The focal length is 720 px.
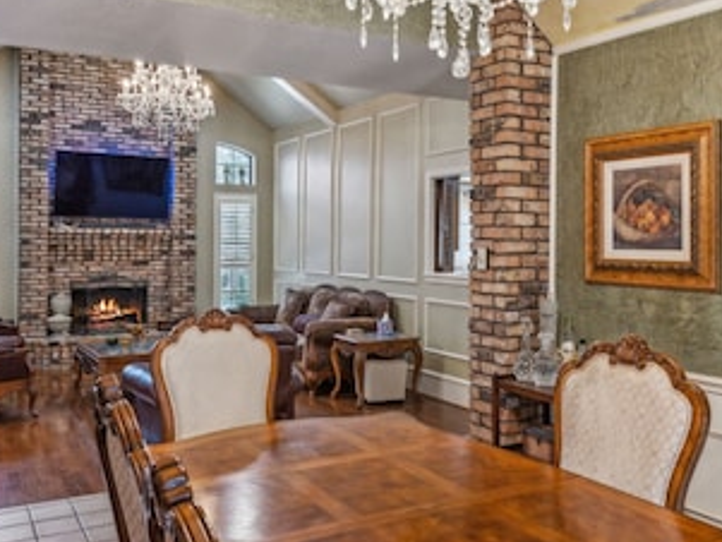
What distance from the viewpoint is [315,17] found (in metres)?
3.33

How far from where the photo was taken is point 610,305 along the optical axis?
11.9ft

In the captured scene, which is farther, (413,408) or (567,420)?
(413,408)

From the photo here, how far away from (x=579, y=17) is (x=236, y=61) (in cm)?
186

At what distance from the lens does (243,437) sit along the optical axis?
7.65 ft

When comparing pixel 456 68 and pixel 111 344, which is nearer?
pixel 456 68

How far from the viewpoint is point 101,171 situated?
8.26 m

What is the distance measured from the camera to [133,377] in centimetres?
457

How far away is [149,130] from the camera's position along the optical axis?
28.2 ft

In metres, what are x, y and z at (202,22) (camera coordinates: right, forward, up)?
(-0.73, 3.29, 1.15)

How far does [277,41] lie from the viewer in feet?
11.9

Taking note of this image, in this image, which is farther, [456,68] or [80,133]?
[80,133]

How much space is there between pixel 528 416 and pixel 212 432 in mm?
1922

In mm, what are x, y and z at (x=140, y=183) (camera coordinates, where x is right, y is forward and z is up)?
(-2630, 8525, 1050)

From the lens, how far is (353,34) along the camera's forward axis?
3.55 metres

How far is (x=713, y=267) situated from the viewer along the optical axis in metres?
3.11

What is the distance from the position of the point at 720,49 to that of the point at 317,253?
5.85m

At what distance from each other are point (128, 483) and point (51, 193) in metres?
7.42

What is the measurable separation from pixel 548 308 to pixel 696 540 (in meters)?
2.20

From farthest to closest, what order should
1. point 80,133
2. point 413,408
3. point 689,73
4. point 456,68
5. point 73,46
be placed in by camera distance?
point 80,133
point 413,408
point 73,46
point 689,73
point 456,68

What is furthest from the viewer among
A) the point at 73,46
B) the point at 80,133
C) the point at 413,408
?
the point at 80,133

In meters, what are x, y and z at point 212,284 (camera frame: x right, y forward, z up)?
(-1.93, 9.32, -0.16)

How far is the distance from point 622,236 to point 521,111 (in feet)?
2.76
